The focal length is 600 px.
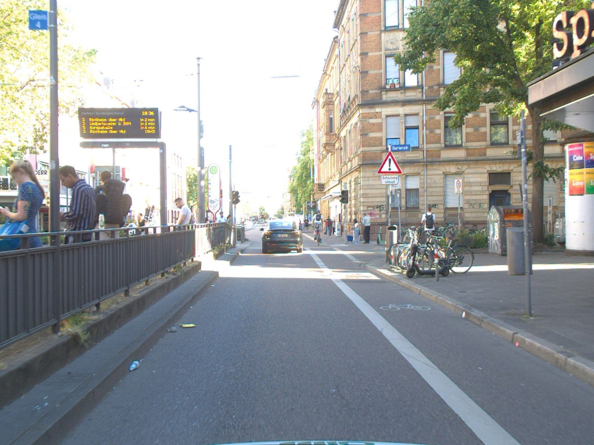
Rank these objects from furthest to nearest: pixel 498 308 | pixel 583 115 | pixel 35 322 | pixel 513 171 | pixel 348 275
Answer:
pixel 513 171, pixel 348 275, pixel 583 115, pixel 498 308, pixel 35 322

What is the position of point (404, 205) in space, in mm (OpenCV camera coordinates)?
(6850, -1014, 38405)

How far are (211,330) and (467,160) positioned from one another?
31439 mm

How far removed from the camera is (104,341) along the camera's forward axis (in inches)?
273

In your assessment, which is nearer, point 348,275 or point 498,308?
point 498,308

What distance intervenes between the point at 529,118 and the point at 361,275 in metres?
8.49

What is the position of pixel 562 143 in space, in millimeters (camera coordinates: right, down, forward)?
(9560, -2720, 21568)

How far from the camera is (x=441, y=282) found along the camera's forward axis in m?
13.4

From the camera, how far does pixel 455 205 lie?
3787 cm

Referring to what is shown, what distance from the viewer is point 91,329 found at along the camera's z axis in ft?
21.0

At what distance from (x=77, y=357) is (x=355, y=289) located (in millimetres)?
8094

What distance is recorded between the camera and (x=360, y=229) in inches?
1414

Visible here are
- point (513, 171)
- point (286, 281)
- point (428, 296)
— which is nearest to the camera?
point (428, 296)

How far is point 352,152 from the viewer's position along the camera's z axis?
1732 inches

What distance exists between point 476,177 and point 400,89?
713cm

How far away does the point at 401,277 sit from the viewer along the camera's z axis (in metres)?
14.9

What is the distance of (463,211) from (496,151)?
4.04 meters

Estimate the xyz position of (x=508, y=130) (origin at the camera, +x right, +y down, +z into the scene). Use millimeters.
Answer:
(12989, -5381, 36823)

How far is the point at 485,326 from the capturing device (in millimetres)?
8728

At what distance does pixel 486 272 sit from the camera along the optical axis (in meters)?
15.4

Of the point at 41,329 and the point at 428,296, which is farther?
the point at 428,296

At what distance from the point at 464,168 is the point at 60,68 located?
33645 millimetres
